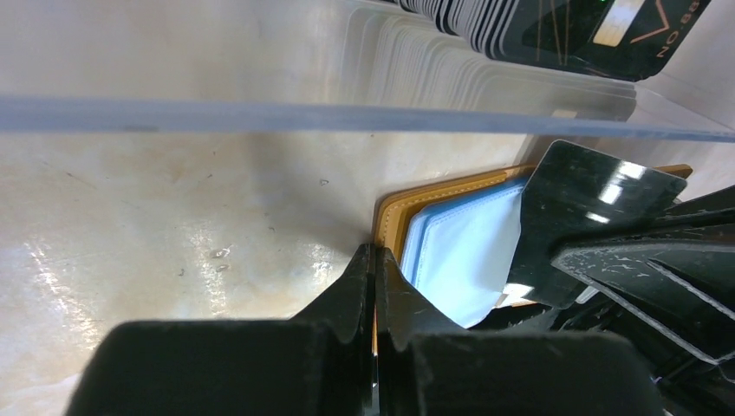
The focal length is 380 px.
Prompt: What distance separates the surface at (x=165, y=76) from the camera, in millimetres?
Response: Approx. 80 mm

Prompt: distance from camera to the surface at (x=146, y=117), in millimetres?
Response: Approx. 83 mm

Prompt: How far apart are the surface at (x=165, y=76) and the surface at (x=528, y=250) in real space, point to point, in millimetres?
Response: Approx. 161 mm

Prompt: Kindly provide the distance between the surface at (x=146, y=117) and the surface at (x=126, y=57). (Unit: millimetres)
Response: Approx. 13 mm

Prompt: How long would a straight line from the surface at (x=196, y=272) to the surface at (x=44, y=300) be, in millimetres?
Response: Approx. 38 mm

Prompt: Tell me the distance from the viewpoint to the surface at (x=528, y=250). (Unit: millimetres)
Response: Approx. 178 mm

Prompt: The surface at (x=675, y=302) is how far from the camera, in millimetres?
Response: Approx. 164 mm

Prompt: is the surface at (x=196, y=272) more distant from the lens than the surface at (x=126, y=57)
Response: Yes

